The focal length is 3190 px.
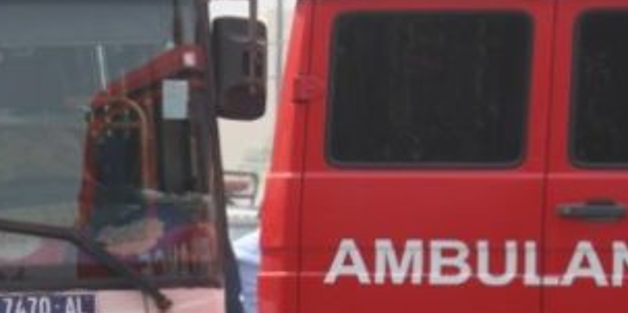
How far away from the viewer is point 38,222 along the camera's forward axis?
11.0 m

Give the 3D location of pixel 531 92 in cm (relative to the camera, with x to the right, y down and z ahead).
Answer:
(73, -21, 1071)

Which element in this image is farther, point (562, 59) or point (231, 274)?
point (231, 274)

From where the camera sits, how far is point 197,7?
1118 centimetres

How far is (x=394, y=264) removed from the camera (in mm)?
10686

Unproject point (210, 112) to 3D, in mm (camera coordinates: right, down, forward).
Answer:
(-367, -154, 11272)

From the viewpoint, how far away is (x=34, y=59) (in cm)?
1100

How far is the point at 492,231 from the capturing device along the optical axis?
10.7m

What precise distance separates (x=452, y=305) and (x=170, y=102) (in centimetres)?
127

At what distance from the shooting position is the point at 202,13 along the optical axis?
11207 millimetres

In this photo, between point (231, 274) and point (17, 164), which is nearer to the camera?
point (17, 164)

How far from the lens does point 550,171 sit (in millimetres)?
10665

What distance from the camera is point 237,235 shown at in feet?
79.6

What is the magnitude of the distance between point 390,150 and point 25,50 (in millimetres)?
1322

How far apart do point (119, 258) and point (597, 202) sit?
5.50 feet

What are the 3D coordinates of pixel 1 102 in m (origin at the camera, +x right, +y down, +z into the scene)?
(-1.08, -0.19, 10.97)

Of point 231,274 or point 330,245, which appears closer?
point 330,245

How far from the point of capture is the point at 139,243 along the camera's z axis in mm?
11044

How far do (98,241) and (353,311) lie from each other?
0.95m

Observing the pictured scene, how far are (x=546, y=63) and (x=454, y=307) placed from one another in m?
0.87

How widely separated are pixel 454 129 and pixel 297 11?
664 millimetres
